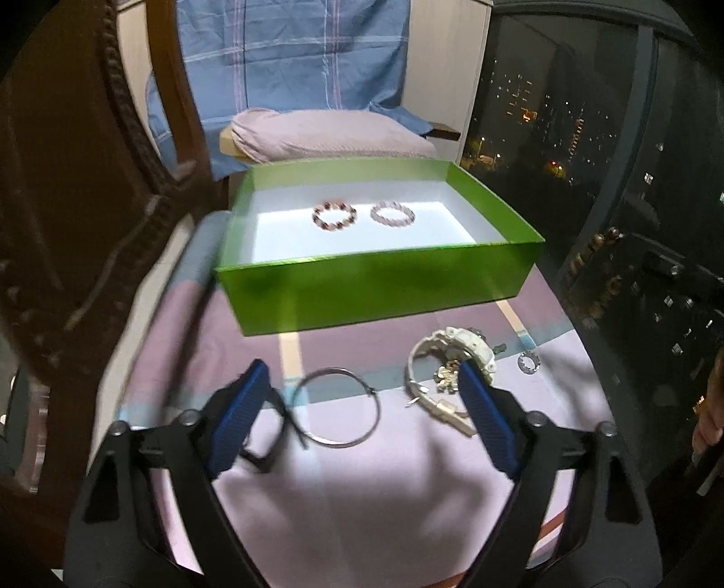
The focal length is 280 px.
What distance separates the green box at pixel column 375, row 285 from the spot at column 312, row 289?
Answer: 1.8in
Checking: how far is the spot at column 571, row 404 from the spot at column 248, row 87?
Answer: 43.5in
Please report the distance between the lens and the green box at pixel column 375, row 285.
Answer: 8.0in
